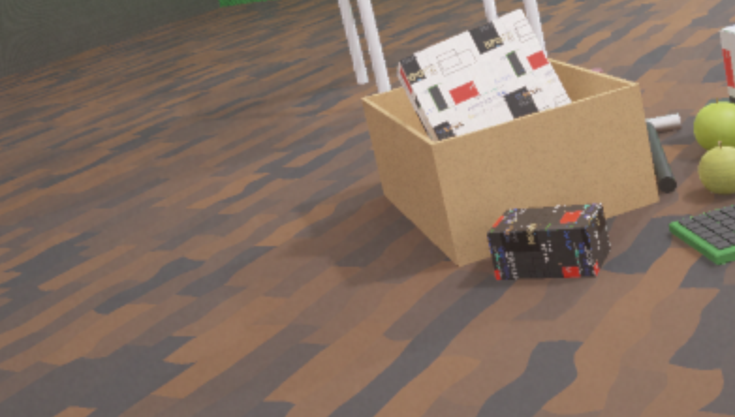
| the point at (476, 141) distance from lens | 1.32 m |
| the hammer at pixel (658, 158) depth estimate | 1.49 m |
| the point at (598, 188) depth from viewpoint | 1.38 m |
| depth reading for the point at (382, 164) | 1.67 m |
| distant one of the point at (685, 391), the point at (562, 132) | the point at (562, 132) |
